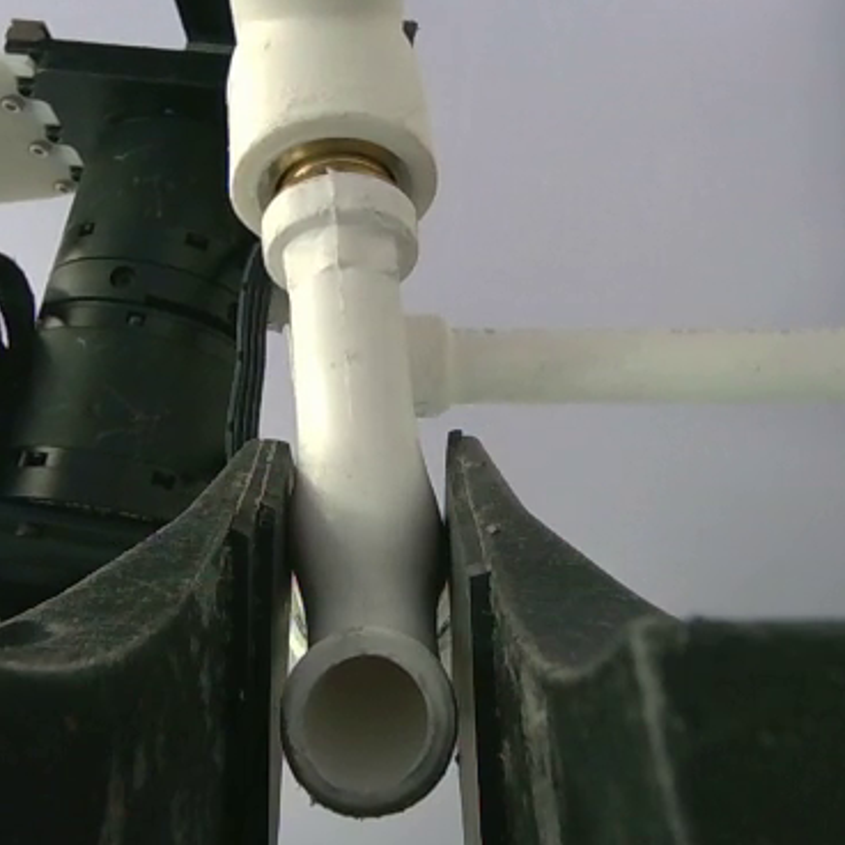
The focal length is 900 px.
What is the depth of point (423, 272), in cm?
61.9
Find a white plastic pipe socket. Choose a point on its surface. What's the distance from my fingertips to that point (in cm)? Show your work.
Where the fingertips would meet: at (371, 464), depth ~ 14.9 cm
White plastic pipe socket: at (366, 696), depth ~ 11.4 cm
Forward = object depth - fingertip depth = 11.4 - 14.9 = -3.5 cm
Right of the fingertips ~ 0.1 cm
Down from the fingertips ~ 2.5 cm
Distance = sqrt(forward**2 + right**2 + down**2) = sqrt((-3.5)**2 + 0.1**2 + 2.5**2) = 4.3 cm
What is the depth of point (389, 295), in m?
0.139
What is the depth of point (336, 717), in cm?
11.3
